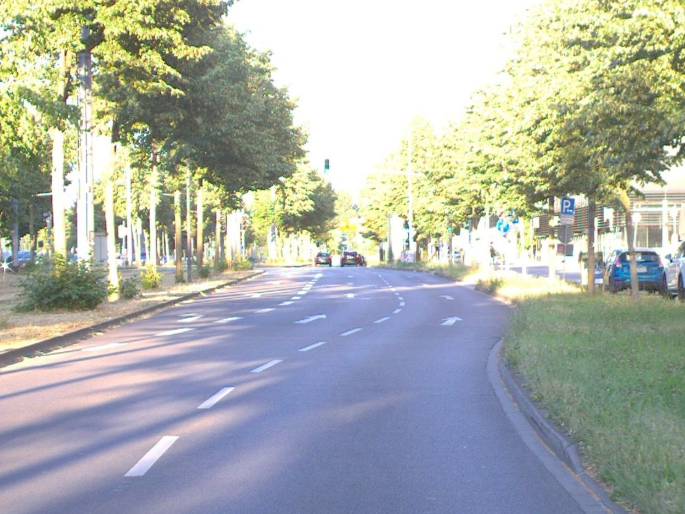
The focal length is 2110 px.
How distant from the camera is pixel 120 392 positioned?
22226 millimetres

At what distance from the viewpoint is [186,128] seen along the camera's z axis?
6223 centimetres

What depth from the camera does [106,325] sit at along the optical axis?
36.2 meters

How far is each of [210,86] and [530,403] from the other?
31.6 meters

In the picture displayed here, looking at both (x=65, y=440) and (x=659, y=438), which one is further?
(x=65, y=440)

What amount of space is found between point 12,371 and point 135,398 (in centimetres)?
473

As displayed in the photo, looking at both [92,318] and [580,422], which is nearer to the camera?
[580,422]

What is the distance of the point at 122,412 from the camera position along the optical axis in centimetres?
1954

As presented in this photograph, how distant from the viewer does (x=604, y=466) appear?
567 inches

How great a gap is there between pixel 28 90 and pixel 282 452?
18.8m

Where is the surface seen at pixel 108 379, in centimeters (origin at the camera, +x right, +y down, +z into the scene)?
(-269, 139, 2430)

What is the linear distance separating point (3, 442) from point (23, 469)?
193cm

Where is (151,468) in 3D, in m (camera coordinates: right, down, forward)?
(-1.33, 1.47, 14.75)

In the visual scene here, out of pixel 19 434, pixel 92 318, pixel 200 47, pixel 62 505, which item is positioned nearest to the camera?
pixel 62 505

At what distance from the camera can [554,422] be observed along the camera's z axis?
17741 millimetres

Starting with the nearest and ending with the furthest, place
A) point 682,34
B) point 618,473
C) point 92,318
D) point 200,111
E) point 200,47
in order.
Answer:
1. point 618,473
2. point 682,34
3. point 92,318
4. point 200,47
5. point 200,111

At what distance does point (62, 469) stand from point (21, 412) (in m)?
5.01

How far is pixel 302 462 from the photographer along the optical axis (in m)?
15.2

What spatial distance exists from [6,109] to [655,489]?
2213cm

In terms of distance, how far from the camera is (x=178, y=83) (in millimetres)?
43187

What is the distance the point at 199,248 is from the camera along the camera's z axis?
7363cm

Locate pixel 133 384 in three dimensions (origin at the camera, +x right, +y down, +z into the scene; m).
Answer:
(-2.30, 1.40, 23.32)

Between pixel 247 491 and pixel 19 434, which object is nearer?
pixel 247 491
